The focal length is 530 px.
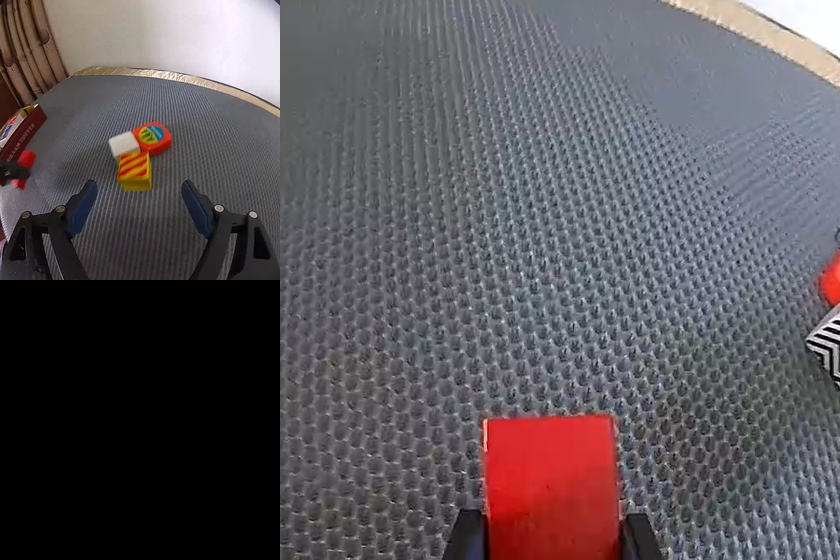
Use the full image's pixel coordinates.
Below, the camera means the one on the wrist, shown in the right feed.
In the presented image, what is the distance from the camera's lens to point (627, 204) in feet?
0.760

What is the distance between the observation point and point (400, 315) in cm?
18.0

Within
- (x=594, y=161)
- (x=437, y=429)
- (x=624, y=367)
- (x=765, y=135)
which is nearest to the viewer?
(x=437, y=429)

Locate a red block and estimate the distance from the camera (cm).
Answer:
[553, 522], 10.5 cm

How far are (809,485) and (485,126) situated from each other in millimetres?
210

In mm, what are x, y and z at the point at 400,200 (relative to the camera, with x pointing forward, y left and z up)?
(208, 64, 34)

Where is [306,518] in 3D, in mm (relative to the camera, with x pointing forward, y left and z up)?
(138, 80, -71)

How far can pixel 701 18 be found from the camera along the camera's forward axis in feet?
1.141

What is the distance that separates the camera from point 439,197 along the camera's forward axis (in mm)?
212

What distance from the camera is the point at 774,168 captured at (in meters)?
0.274

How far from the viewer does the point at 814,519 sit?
17.5 centimetres

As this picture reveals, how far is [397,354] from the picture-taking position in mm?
174

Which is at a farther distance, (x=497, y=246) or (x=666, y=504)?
(x=497, y=246)

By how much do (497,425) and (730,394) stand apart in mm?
113

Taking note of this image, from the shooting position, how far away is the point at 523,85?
0.855 feet

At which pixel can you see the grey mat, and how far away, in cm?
(475,180), 22.0 cm

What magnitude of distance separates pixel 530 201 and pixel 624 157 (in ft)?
0.188

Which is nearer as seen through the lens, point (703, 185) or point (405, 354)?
point (405, 354)

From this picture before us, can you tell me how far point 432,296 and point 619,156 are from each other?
116mm
